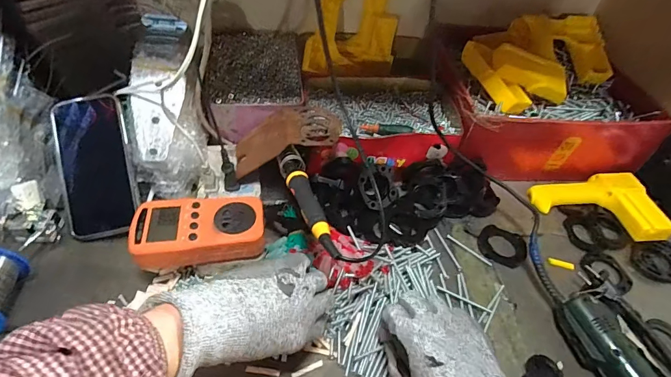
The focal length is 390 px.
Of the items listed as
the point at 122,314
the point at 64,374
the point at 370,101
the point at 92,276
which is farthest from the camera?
the point at 370,101

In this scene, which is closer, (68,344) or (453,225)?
(68,344)

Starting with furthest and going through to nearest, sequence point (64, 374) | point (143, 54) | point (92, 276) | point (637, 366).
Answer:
point (143, 54)
point (92, 276)
point (637, 366)
point (64, 374)

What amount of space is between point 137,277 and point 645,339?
21.40 inches

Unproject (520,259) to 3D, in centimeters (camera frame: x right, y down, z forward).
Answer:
(22.5, 8.7, 47.0)

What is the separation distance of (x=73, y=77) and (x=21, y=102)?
0.389 ft

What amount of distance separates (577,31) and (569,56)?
0.136 feet

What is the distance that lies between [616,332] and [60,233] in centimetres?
60.3

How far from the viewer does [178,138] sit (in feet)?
1.504

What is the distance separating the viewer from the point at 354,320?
39.2cm

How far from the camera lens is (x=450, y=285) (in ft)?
1.443

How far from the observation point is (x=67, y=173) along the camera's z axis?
52.7 centimetres

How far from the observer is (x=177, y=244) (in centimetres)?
37.3

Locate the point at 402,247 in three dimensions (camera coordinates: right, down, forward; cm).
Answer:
(7.8, 7.0, 45.4)

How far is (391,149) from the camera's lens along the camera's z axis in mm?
501

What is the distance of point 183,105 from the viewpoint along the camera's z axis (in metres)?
0.459

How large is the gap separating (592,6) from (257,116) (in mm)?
598

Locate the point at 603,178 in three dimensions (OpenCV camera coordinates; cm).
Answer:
(38.5, -1.4, 55.5)

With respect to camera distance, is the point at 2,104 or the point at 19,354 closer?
the point at 19,354

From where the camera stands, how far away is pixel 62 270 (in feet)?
1.335

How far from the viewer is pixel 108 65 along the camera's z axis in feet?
1.906

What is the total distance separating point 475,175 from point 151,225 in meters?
0.402

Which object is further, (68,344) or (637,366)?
(637,366)
